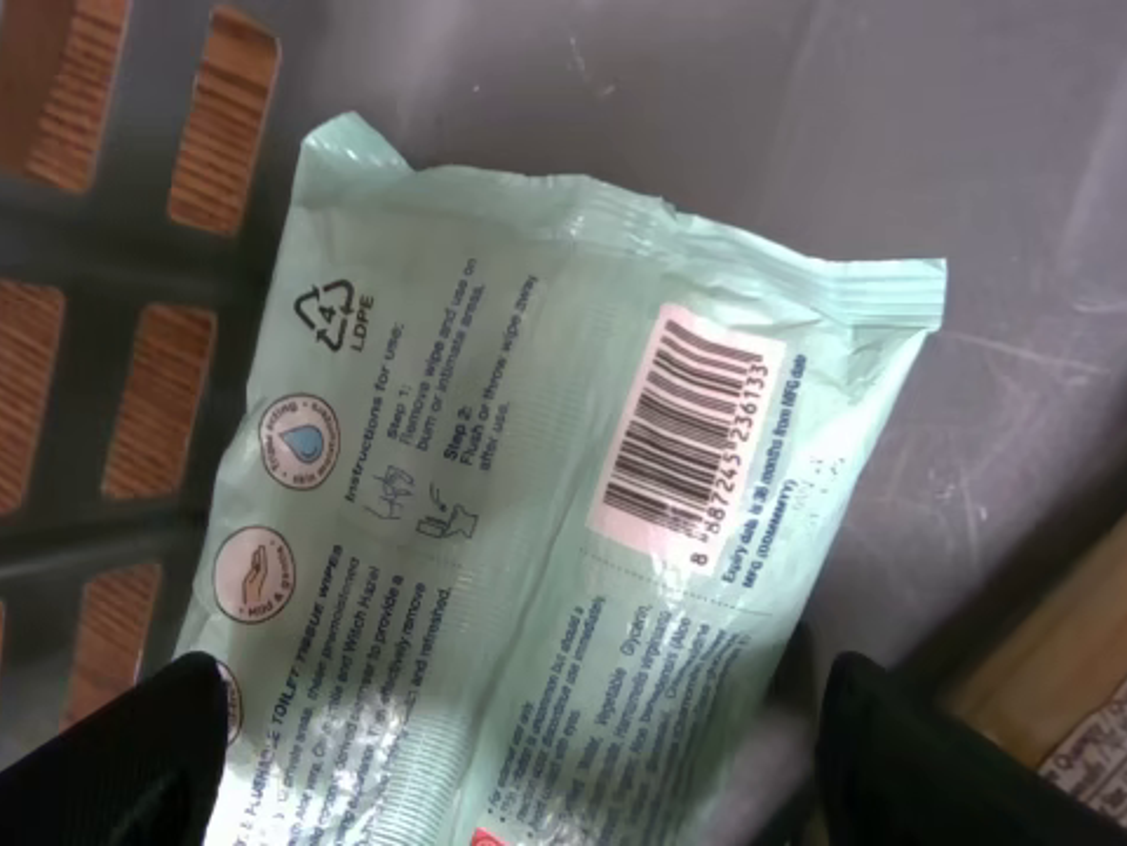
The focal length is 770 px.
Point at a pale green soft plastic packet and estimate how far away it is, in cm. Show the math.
Position in the image: (574, 386)
Endpoints: (221, 464), (799, 608)
Size in the image = √((799 - 221)² + (608 - 464)²) = 596 px
Actual size ≈ 7.6 cm
Distance = focal length · actual size / size in the image = 770 · 7.6 / 596 = 9.8 cm
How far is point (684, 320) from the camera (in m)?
0.088
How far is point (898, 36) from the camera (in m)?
0.093
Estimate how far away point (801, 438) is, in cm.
8.7
